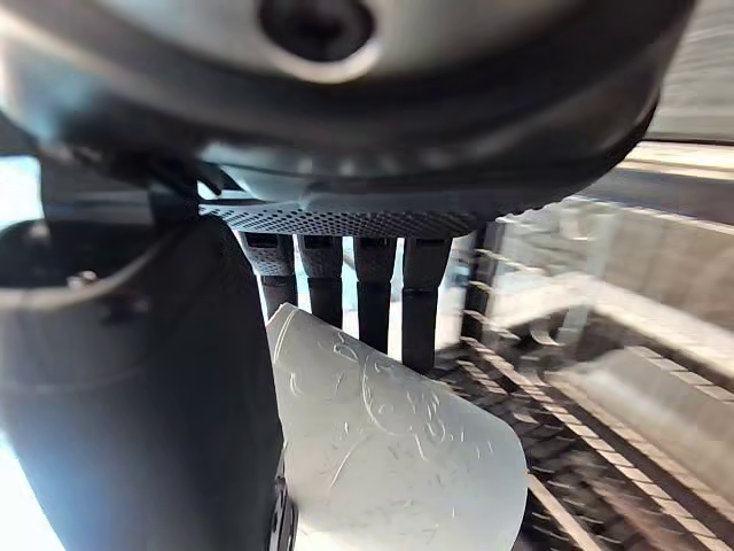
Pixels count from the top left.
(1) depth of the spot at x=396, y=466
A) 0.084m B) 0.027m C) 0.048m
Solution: A
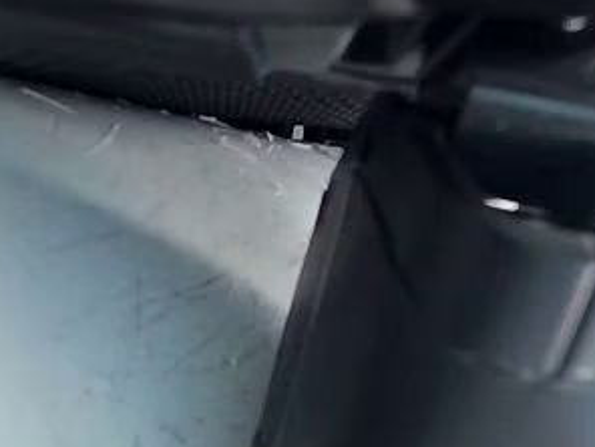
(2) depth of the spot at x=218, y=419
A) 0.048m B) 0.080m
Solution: B
